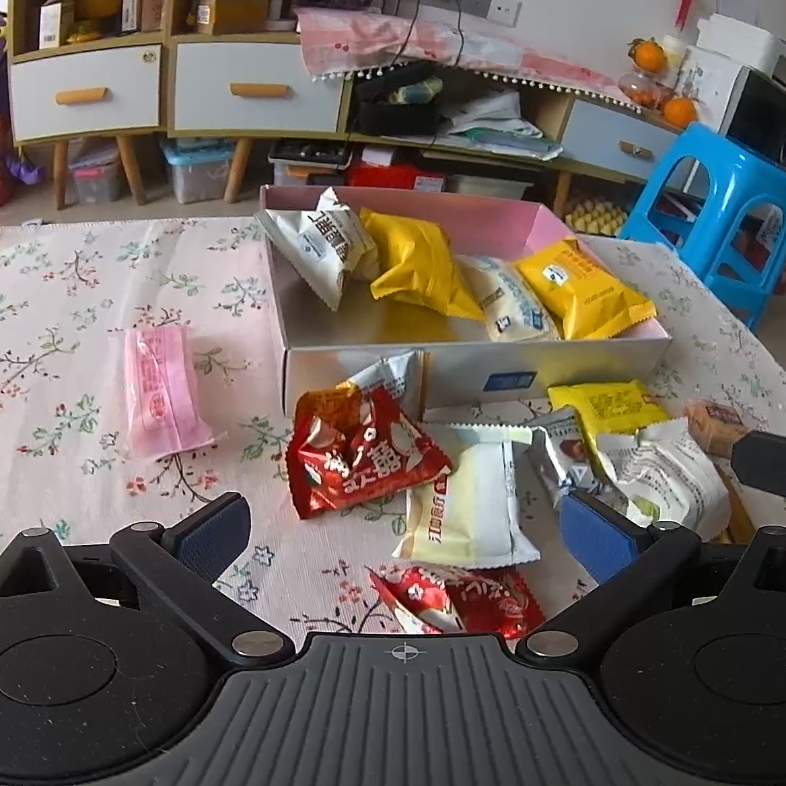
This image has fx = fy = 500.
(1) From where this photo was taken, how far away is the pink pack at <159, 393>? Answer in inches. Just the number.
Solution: 8.6
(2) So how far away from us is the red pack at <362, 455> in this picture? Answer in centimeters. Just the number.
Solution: 20.5
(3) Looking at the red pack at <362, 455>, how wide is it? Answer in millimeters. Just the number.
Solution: 59
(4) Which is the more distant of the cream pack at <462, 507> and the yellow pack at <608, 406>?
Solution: yellow pack
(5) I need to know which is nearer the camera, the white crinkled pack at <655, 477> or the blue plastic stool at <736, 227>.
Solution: white crinkled pack
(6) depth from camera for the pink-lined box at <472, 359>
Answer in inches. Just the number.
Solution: 10.1
